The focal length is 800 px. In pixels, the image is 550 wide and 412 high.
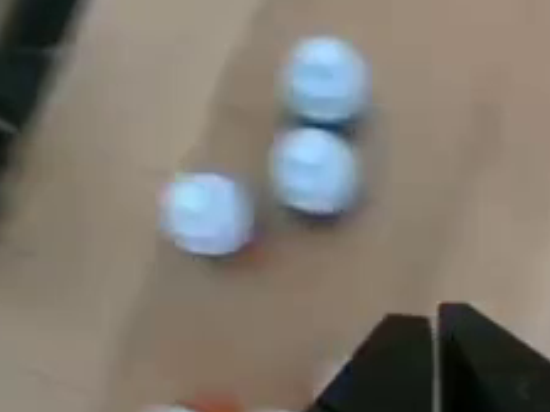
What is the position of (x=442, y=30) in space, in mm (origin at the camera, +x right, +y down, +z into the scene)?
(45, -47, 211)

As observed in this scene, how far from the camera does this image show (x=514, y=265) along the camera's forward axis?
198mm

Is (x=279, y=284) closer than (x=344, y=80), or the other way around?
(x=344, y=80)

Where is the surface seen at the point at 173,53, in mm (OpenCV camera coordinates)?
(-27, -41, 219)

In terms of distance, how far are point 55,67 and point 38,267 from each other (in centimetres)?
5.4

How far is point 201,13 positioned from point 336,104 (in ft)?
0.21

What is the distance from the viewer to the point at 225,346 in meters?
0.20

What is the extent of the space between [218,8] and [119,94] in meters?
0.04

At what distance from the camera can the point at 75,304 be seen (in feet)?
0.69

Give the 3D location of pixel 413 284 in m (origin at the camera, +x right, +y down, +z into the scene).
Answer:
(0.035, 0.020, 0.201)

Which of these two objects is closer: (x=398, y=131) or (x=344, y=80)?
(x=344, y=80)

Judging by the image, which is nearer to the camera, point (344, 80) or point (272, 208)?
point (344, 80)

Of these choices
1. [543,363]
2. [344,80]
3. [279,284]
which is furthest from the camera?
[279,284]

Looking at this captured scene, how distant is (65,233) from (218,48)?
6.3 cm

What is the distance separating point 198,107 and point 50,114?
0.130ft

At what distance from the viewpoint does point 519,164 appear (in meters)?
0.20

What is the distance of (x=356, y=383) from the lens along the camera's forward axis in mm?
80

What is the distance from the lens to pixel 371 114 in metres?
0.21

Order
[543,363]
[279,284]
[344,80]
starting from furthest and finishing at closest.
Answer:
[279,284] > [344,80] > [543,363]

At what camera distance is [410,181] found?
0.674 feet

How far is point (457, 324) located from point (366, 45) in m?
0.13

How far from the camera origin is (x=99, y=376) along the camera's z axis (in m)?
0.21

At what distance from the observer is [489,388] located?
0.08 meters
